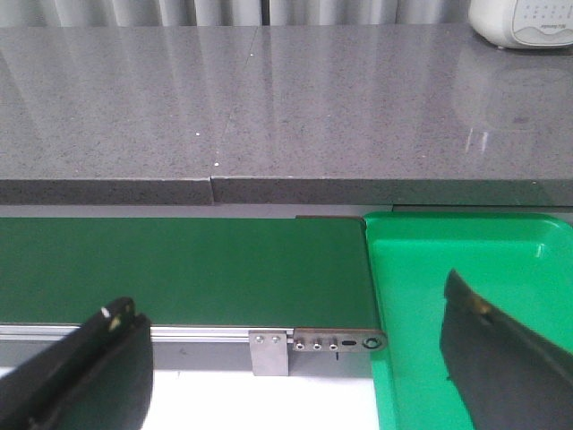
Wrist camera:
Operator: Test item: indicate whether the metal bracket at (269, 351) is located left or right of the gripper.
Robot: left
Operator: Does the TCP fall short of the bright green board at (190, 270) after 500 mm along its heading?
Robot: no
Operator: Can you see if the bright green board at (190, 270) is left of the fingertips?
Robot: yes
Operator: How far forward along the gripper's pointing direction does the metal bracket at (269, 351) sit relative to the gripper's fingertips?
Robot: 22.9 cm
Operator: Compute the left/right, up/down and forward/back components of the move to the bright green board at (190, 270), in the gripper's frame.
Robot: left by 9.8 cm / down by 14.5 cm / forward by 28.9 cm
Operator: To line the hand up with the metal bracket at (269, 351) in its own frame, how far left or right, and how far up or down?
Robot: left by 1.7 cm / down by 19.3 cm
